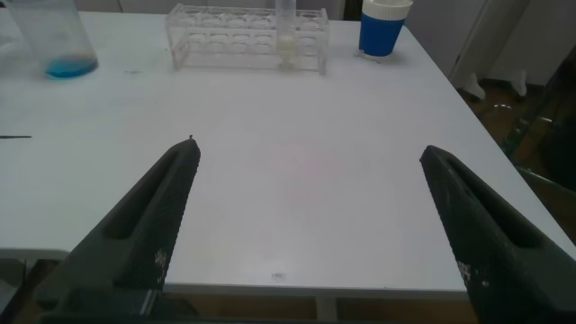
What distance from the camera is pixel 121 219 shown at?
3.16 inches

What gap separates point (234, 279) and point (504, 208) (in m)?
0.191

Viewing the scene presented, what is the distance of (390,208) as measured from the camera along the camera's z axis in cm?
28.0

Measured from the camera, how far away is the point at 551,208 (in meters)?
1.167

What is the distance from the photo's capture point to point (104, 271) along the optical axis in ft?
0.216

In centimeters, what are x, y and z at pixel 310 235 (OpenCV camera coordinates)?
(2.1, 6.1, 25.6)

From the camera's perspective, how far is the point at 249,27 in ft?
1.479

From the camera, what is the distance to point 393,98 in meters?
0.420

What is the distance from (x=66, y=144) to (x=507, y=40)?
2.124m

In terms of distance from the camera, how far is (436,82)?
0.454 meters

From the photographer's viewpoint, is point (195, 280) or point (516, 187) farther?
point (516, 187)

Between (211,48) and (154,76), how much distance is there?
103mm

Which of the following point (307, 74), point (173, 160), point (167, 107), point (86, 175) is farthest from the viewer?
point (307, 74)

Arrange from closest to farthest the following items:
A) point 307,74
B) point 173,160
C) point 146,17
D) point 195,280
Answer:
1. point 173,160
2. point 195,280
3. point 307,74
4. point 146,17

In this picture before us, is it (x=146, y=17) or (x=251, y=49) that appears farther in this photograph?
(x=146, y=17)

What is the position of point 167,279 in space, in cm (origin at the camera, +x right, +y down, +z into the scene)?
(-9.1, 8.8, 22.4)

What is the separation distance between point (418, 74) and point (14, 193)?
1.783 feet

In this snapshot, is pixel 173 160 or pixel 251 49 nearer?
pixel 173 160

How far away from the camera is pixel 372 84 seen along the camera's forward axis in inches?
17.52

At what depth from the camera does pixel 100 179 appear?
295 millimetres

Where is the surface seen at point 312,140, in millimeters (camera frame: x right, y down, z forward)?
(32, -29, 348)

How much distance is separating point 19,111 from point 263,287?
39.4cm

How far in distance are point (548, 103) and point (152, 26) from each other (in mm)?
1204
